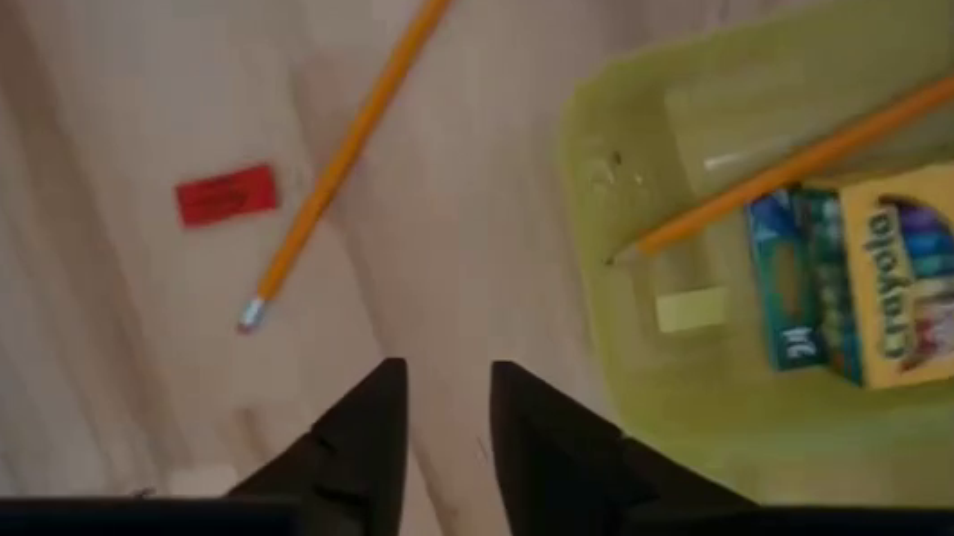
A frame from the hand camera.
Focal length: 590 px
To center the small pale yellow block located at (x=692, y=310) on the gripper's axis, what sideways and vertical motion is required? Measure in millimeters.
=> 105 to the right, 31 down
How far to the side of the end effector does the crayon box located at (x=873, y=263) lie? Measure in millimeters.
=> 143 to the right
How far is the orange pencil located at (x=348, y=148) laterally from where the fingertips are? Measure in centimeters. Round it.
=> 3 to the left
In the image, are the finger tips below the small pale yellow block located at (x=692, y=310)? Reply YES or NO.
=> YES.
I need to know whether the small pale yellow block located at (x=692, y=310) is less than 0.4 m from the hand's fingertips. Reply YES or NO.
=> YES.
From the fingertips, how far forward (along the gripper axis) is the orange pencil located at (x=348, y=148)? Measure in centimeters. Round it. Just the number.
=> 15
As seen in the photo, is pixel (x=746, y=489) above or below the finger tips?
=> Below.
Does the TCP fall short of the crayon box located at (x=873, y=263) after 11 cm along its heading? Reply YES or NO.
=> NO.
